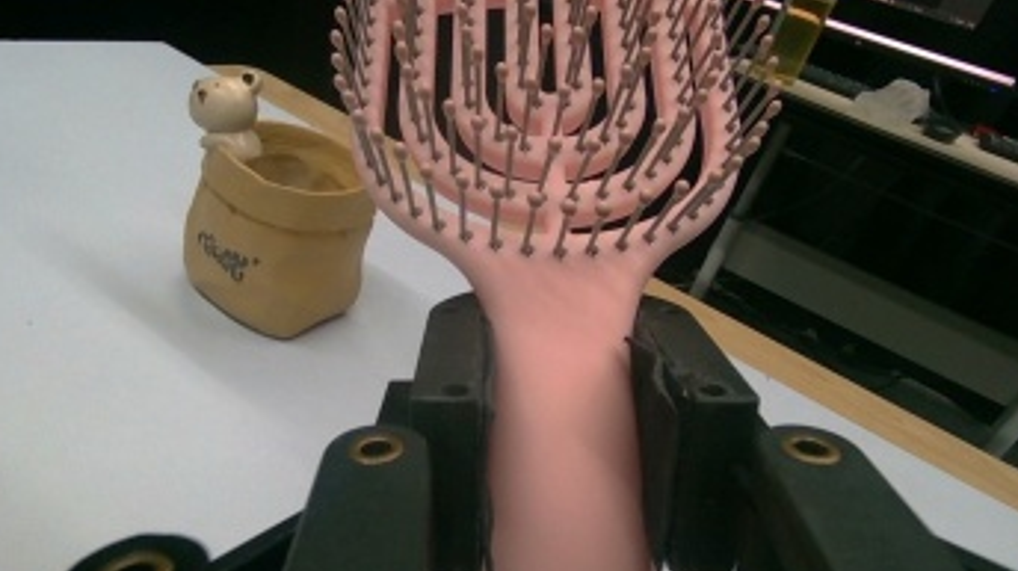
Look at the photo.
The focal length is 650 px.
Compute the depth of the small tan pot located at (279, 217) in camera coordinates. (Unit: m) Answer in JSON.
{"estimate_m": 0.262}

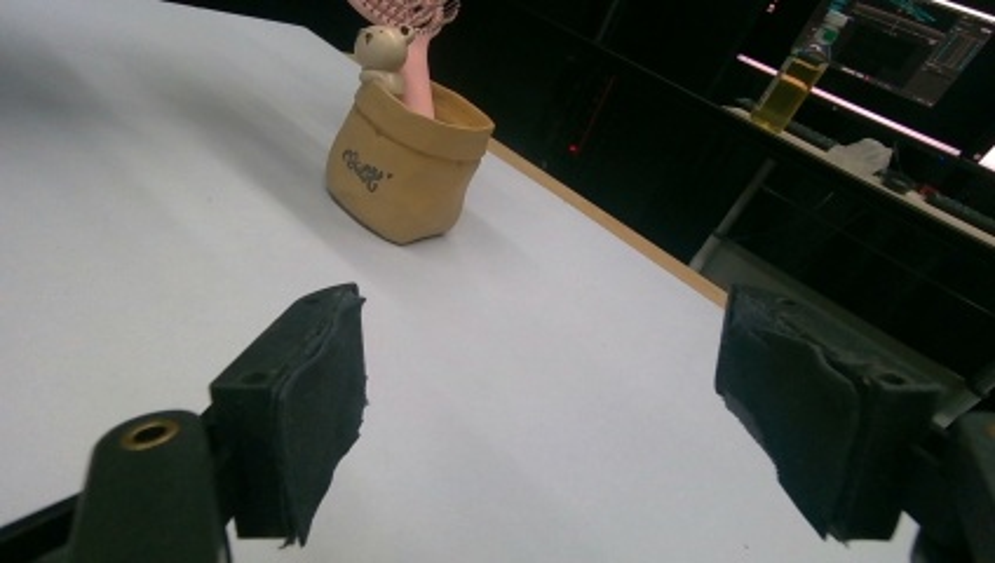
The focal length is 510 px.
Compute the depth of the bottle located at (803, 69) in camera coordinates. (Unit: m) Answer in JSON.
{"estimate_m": 1.075}

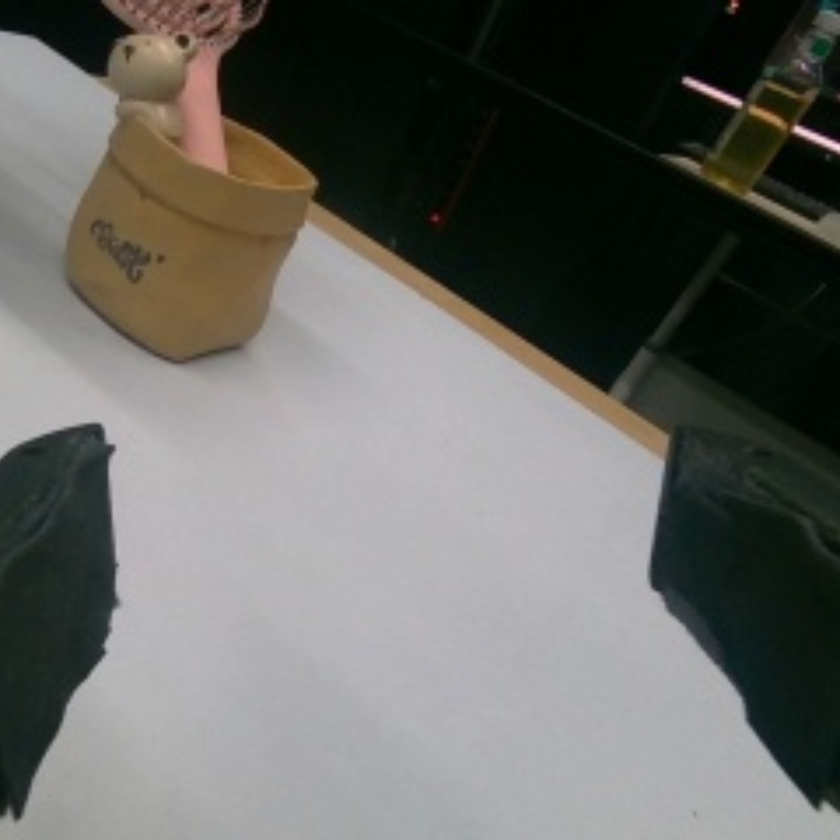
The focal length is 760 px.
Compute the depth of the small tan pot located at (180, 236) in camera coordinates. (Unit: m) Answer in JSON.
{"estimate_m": 0.267}

